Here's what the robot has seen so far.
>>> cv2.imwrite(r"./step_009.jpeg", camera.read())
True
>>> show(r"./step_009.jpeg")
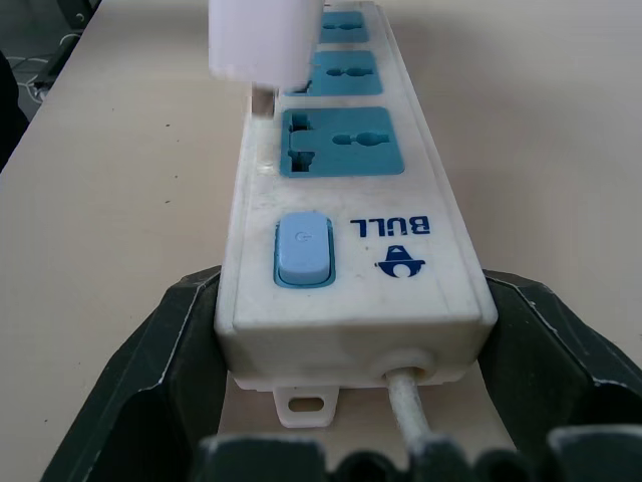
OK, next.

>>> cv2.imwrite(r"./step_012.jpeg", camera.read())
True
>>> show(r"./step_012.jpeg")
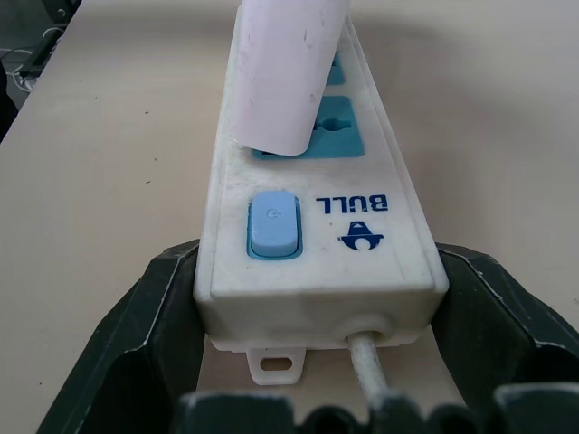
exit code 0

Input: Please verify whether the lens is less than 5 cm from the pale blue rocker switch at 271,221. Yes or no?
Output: no
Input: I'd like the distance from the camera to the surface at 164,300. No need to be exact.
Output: 7 cm
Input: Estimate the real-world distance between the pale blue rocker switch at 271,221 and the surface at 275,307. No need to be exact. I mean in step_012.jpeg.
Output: 2 cm
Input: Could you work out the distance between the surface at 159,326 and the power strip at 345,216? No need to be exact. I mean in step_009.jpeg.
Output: 4 cm
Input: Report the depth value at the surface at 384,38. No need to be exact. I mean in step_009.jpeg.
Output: 15 cm
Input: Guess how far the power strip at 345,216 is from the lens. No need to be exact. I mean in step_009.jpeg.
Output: 9 cm
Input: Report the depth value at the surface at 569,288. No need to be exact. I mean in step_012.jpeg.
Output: 12 cm
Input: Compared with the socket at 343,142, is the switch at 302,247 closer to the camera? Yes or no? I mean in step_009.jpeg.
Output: yes
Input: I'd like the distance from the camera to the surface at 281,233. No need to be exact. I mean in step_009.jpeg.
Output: 8 cm
